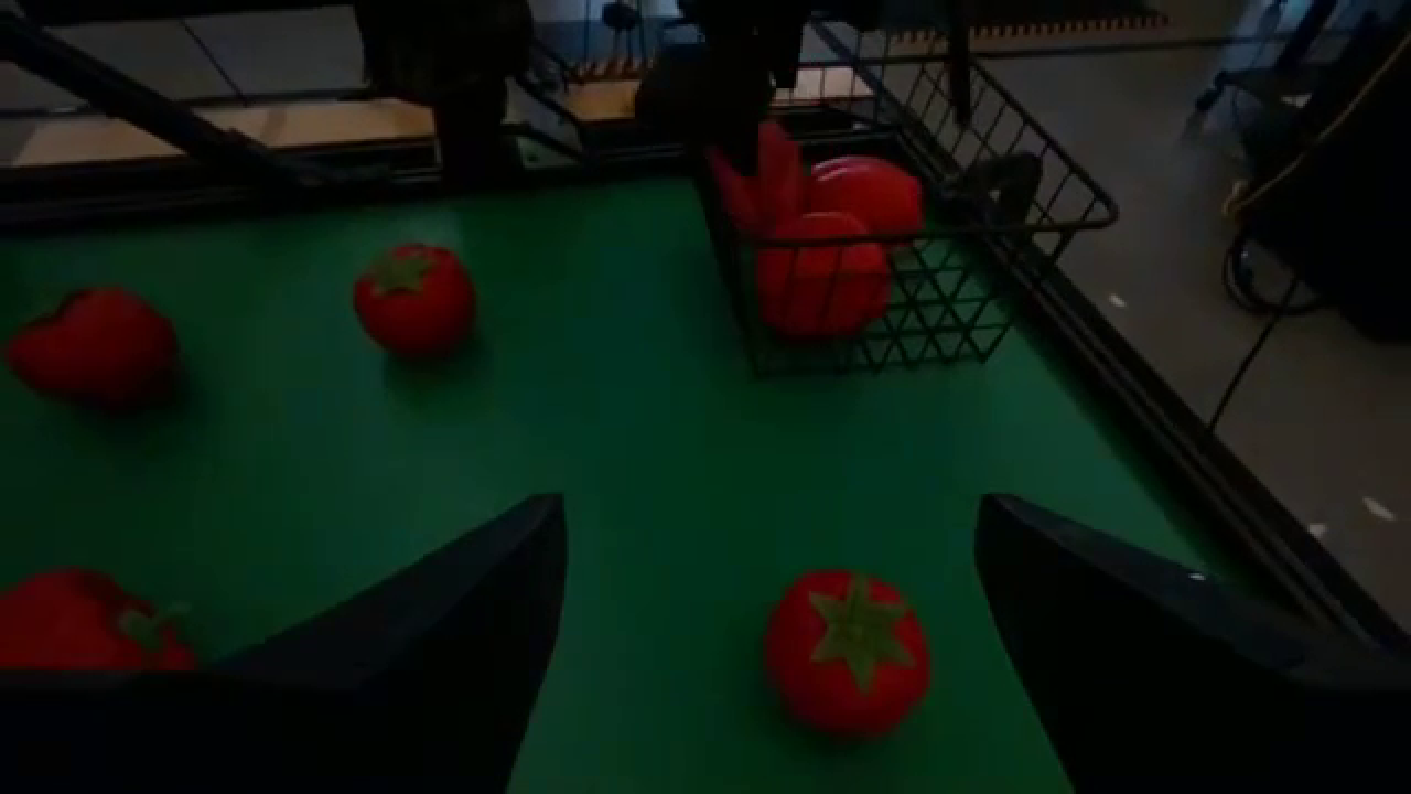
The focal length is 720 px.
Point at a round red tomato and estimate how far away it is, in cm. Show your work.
Location: (845, 642)
Opposite edges: (766, 653), (927, 653)
Size in pixels = 927 - 766 = 161 px
Actual size: about 6.5 cm
Depth = focal length * actual size / size in pixels = 720 * 6.5 / 161 = 29.1 cm
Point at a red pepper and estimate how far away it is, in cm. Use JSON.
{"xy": [76, 627], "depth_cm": 27.2}
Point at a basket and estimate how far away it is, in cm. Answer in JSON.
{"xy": [918, 312], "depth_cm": 50.8}
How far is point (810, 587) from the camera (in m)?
0.299
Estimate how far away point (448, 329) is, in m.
0.431
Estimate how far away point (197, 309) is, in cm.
47.5
